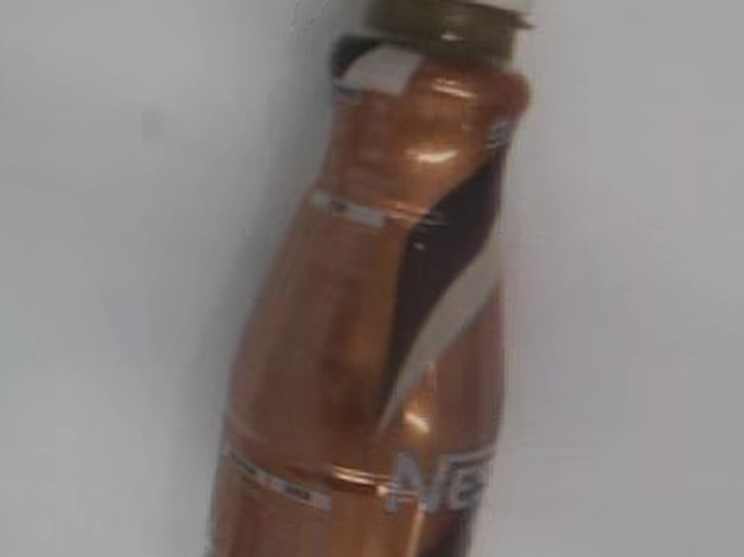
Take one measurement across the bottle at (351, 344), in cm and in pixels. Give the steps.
Physical span ≈ 5.1 cm
Edge pixels: (245, 328), (501, 368)
Apparent span = √((501 - 245)² + (368 - 328)²) = 259 px
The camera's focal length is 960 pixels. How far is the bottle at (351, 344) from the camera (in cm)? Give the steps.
Distance = focal length · physical span / apparent span = 960 · 5.1 / 259 = 18.9 cm
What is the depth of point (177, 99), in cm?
20.6
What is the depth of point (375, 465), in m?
0.180
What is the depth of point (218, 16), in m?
0.200
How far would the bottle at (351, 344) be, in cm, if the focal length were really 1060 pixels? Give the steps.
Distance = focal length · physical span / apparent span = 1060 · 5.1 / 259 = 20.9 cm
